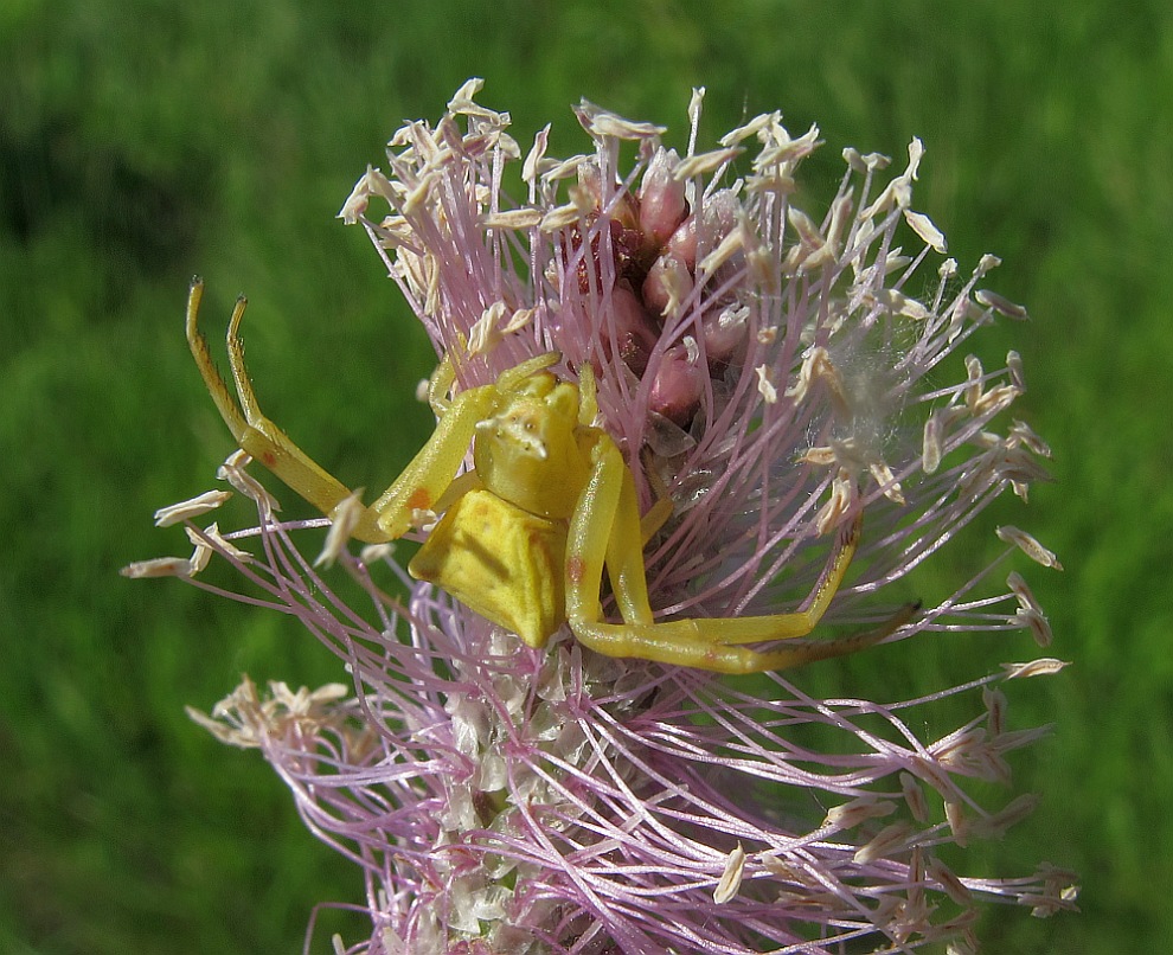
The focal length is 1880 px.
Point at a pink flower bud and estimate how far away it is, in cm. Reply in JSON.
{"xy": [628, 331], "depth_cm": 5.3}
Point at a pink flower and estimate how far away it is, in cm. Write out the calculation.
Location: (754, 493)
Endpoints: (611, 948), (747, 123)
Apparent size = √((747 - 611)² + (948 - 123)²) = 836 px
Physical size ≈ 2.4 cm
Depth = focal length × physical size / apparent size = 1880 × 2.4 / 836 = 5.4 cm
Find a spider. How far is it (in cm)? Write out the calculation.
Location: (536, 516)
Endpoints: (192, 350), (867, 646)
Apparent size = √((867 - 192)² + (646 - 350)²) = 737 px
Physical size ≈ 2.0 cm
Depth = focal length × physical size / apparent size = 1880 × 2.0 / 737 = 5.1 cm
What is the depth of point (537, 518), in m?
0.050
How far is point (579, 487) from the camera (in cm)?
5.0
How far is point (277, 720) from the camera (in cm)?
6.1
